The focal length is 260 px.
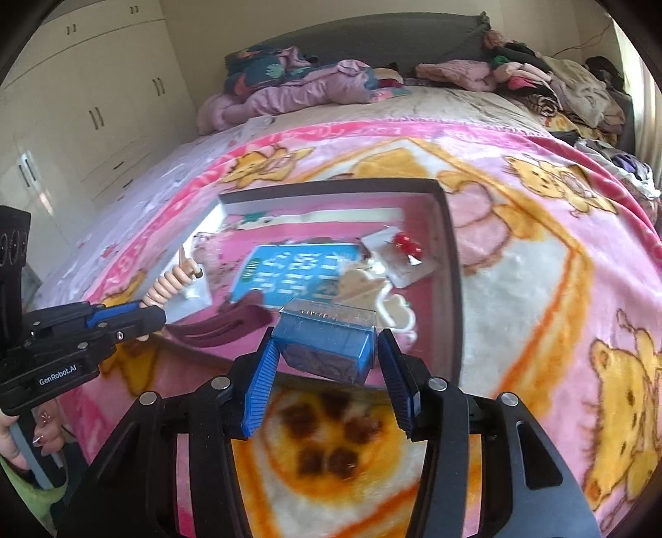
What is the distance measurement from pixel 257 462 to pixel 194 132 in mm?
3073

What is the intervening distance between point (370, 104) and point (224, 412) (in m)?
1.138

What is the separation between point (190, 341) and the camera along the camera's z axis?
0.635 ft

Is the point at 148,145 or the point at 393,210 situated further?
the point at 148,145

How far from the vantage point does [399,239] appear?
21.7cm

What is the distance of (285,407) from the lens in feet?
0.513

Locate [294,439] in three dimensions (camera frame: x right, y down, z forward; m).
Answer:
(-0.023, 0.110, 0.140)

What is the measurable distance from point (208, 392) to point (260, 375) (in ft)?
0.072

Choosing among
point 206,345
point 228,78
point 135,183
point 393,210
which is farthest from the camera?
point 228,78

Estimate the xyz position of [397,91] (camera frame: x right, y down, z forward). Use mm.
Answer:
(342, -894, 992)

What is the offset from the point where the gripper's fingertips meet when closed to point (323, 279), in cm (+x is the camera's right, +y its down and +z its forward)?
(-0.6, -3.0, 9.8)

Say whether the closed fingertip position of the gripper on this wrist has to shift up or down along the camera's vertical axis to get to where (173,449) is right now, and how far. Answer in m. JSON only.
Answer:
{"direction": "down", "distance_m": 0.018}

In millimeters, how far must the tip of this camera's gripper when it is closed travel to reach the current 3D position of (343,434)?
68

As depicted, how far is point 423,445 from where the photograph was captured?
4.74 inches

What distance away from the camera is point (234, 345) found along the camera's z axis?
198 mm

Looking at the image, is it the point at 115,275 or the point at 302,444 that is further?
the point at 115,275

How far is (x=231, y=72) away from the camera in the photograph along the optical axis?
128.4 centimetres

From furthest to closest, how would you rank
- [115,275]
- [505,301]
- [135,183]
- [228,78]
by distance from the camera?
[228,78] > [135,183] > [115,275] > [505,301]

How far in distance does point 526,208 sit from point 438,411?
1.005 feet

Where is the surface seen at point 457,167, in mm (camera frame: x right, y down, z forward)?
(204, -165, 341)

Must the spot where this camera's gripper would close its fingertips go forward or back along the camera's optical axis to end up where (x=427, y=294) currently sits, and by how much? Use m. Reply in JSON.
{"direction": "forward", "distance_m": 0.067}

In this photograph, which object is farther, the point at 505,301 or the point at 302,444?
the point at 505,301

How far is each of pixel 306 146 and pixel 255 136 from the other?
0.455m

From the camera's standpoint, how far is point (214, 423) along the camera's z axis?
2.10 inches

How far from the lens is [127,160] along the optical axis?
1586mm

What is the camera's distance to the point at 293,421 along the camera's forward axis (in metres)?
0.148

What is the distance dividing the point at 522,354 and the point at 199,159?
100.6cm
